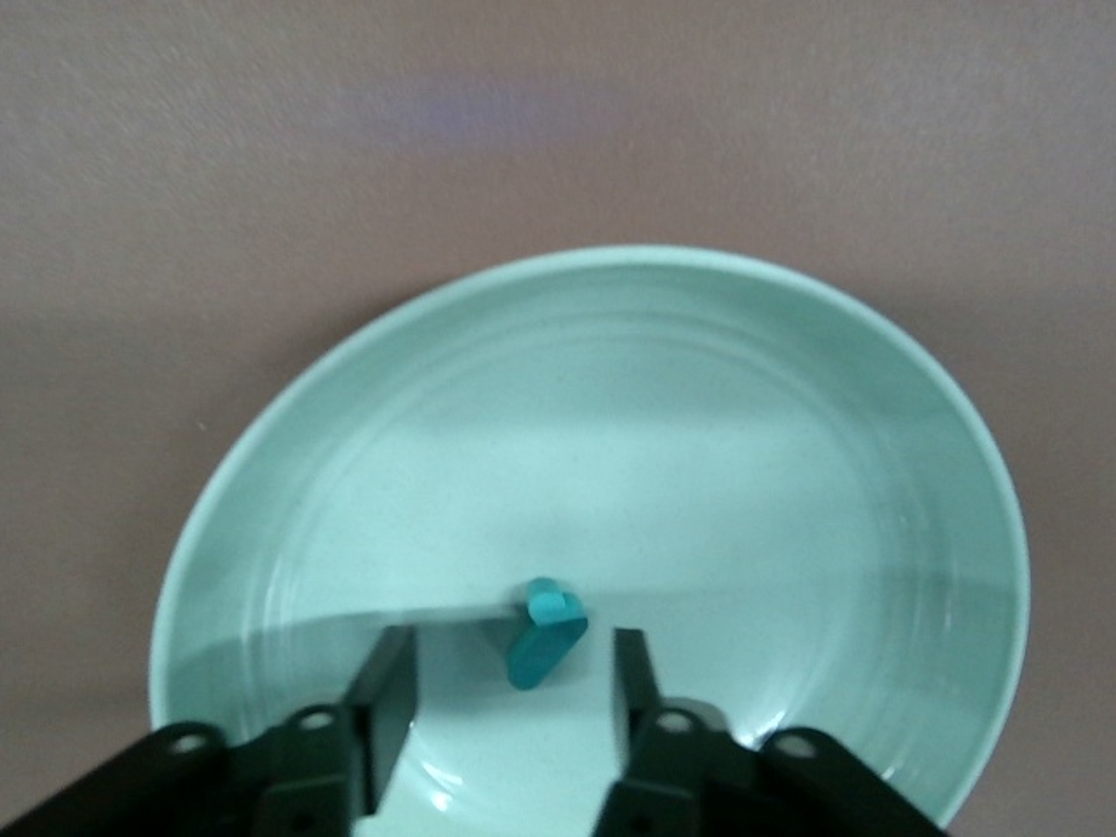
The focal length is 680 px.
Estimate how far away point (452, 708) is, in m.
0.17
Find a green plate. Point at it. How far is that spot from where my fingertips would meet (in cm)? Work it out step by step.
Where the fingertips would meet: pixel (518, 666), depth ~ 16.4 cm
Green plate: pixel (839, 452), depth ~ 16.2 cm
Forward = object depth - fingertip depth = 16.2 - 16.4 = -0.2 cm
Right of the fingertips ~ 7.8 cm
Down from the fingertips ~ -5.2 cm
Straight-line distance = sqrt(forward**2 + right**2 + down**2) = sqrt((-0.2)**2 + 7.8**2 + (-5.2)**2) = 9.4 cm
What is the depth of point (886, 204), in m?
0.16
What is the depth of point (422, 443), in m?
0.15
